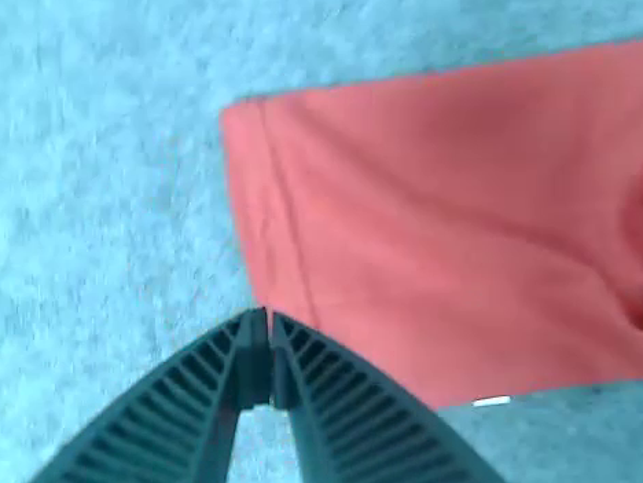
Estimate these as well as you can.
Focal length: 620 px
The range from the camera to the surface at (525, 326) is 26.6 cm.
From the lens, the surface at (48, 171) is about 29.1 cm away.
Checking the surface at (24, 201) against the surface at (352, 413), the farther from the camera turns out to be the surface at (24, 201).
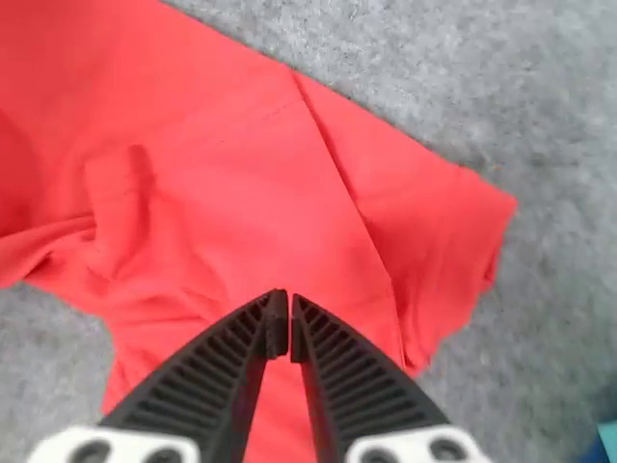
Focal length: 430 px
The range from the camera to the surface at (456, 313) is 19.7 cm.
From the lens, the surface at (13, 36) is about 18.8 cm away.
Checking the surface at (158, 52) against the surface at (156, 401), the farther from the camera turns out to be the surface at (158, 52).
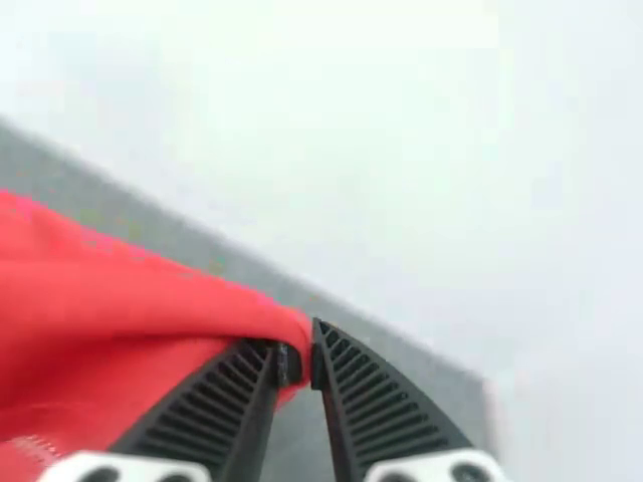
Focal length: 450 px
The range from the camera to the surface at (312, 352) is 12.4 cm.
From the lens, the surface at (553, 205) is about 44.7 cm away.
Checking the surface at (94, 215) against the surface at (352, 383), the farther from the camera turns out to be the surface at (94, 215).
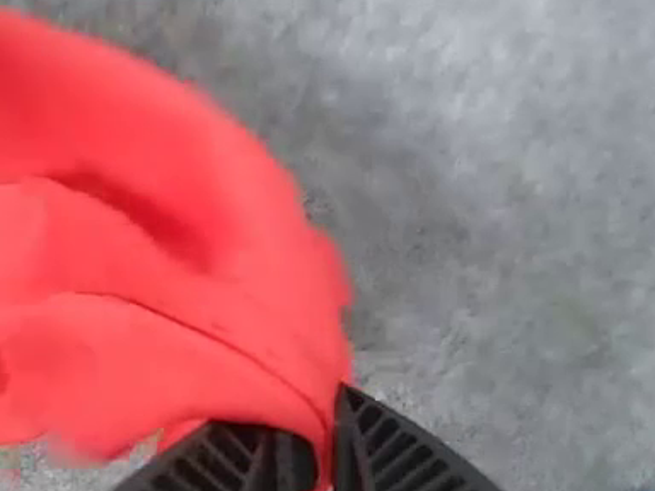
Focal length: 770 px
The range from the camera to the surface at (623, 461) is 29.3 cm.
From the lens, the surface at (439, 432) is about 27.2 cm away.
